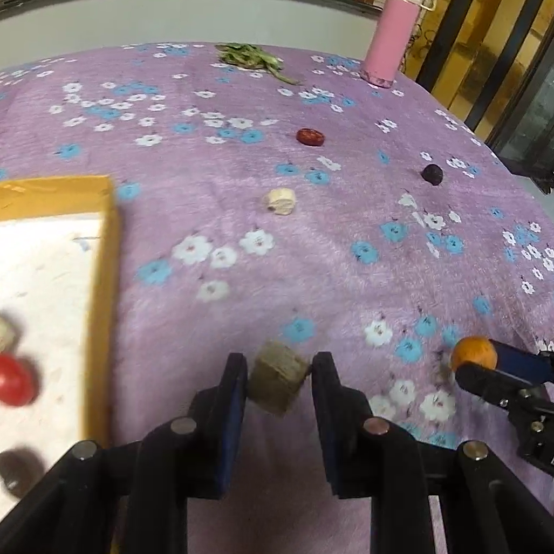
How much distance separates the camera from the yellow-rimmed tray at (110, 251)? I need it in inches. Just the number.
7.2

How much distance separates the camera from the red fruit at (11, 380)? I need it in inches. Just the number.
4.8

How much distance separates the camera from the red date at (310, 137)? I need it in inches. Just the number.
12.8

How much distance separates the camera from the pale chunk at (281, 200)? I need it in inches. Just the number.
9.7

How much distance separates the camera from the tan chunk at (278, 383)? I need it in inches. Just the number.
4.3

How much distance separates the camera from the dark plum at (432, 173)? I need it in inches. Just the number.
13.3

